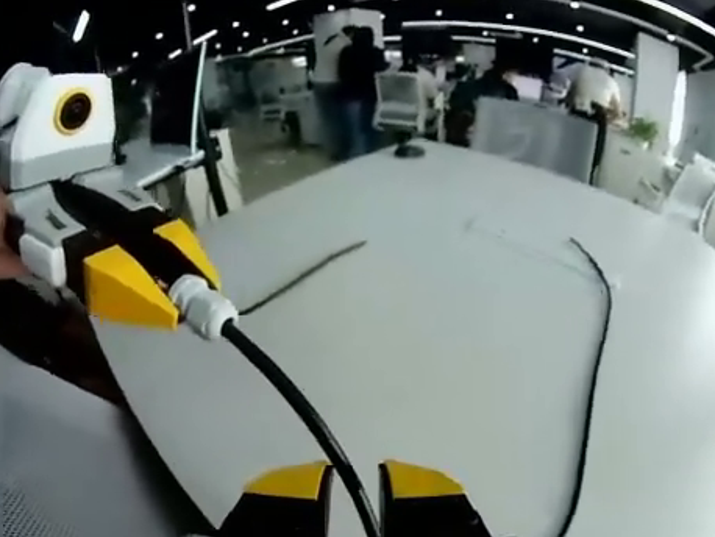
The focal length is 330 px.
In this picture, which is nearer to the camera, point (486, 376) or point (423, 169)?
point (486, 376)

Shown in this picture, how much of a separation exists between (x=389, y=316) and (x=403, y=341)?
0.04 metres

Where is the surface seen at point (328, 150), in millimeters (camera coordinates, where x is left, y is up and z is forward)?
(327, 1399, 3731)

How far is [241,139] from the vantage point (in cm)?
433.1

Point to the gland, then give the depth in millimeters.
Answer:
(200, 308), 119 millimeters

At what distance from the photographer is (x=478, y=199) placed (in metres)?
0.70

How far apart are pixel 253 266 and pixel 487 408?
0.39m

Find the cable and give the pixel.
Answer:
(305, 405)

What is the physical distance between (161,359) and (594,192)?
1137 millimetres

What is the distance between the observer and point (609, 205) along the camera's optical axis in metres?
0.74

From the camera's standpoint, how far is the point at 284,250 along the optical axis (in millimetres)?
537

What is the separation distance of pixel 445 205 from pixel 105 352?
0.67 meters

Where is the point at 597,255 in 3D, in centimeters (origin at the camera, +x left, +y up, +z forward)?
(-45.8, 3.9, 51.3)

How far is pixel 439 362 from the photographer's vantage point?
0.33m

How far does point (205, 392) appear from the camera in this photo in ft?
1.00

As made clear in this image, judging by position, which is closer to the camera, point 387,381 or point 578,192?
point 387,381

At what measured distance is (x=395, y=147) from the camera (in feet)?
3.65

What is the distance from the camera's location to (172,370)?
0.33 m

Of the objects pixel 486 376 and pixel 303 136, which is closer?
pixel 486 376
